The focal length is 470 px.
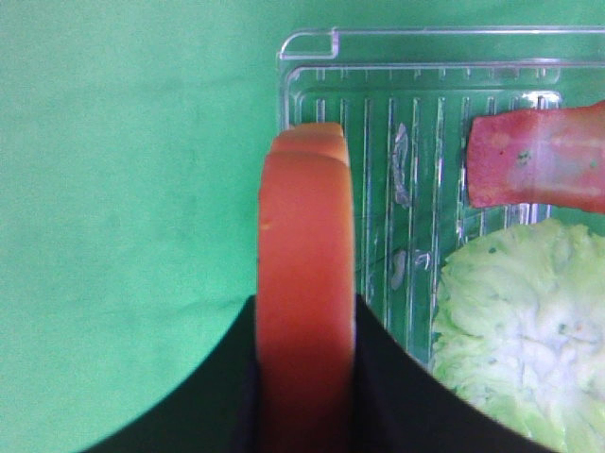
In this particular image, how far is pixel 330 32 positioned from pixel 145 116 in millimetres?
91

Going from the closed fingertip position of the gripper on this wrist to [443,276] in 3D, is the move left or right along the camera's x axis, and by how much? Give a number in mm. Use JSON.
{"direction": "right", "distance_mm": 69}

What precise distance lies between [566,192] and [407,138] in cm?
7.0

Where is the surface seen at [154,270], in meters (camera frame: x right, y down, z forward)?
(-0.070, 0.031, 0.225)

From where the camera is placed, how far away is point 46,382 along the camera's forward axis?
234mm

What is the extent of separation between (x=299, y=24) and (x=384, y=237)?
0.105 meters

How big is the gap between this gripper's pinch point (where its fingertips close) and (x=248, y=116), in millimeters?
120

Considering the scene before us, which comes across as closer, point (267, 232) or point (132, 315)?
point (267, 232)

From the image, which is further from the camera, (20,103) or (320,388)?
(20,103)

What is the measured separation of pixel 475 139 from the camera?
0.212m

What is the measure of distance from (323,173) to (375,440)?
0.153 feet

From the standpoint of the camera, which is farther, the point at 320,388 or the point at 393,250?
the point at 393,250

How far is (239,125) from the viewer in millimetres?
213

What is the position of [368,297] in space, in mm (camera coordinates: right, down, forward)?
(33, 45, 227)

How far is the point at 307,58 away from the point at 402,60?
0.139 feet

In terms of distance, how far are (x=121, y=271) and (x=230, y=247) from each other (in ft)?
0.175

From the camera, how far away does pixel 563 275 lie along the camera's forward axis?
0.631ft

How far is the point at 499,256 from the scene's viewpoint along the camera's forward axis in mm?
210

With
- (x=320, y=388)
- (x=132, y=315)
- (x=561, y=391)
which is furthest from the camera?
(x=132, y=315)

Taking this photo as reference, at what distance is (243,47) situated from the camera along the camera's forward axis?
20.8 centimetres

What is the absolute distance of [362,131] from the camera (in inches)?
8.43

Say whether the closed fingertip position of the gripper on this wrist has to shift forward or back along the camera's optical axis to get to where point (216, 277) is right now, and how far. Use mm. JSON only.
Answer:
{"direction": "forward", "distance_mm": 105}

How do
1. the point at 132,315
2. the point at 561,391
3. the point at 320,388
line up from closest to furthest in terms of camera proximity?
the point at 320,388, the point at 561,391, the point at 132,315

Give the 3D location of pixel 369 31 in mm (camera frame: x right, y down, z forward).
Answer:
(30, -77, 207)

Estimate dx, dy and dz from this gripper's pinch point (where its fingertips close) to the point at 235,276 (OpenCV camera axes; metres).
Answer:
(-0.031, 0.002, 0.105)

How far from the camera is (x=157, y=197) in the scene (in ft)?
0.718

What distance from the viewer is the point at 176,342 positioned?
23.1cm
